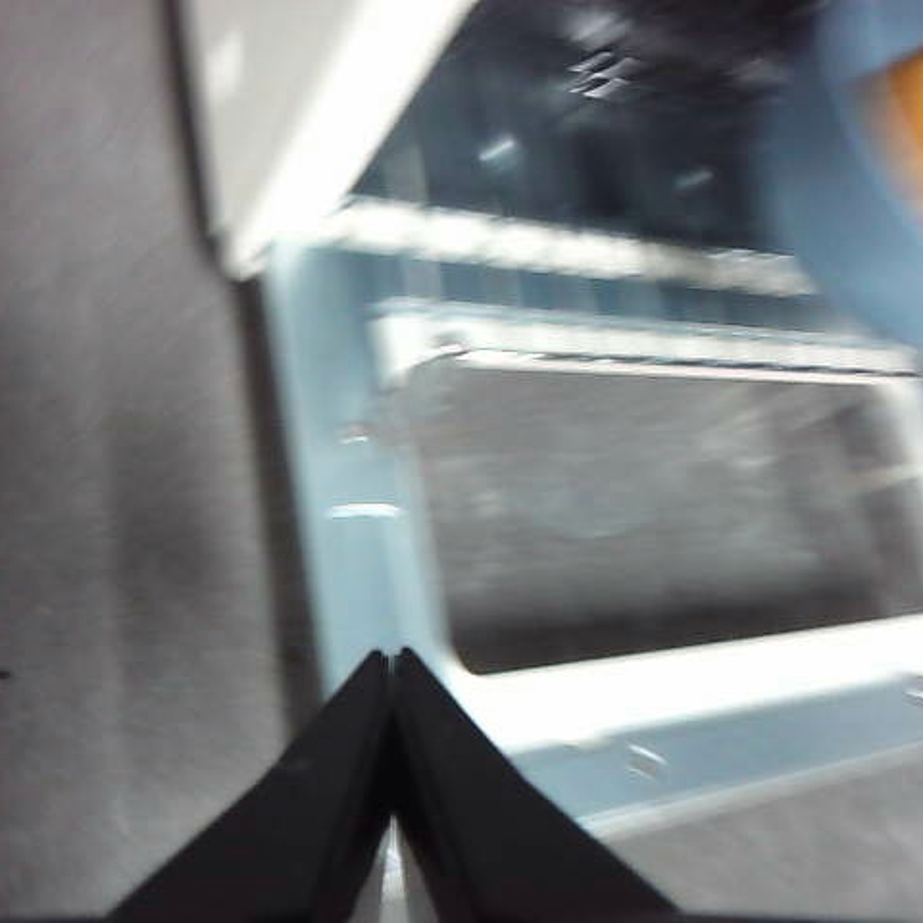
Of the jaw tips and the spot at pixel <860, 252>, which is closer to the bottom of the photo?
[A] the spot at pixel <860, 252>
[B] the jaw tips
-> B
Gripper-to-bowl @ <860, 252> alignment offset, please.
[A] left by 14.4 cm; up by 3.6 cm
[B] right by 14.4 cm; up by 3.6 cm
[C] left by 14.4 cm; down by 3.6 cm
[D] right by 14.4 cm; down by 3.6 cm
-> B
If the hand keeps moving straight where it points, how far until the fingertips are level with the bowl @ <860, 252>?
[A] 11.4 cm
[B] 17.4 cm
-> B
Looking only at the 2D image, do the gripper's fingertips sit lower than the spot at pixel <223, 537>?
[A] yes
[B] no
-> A
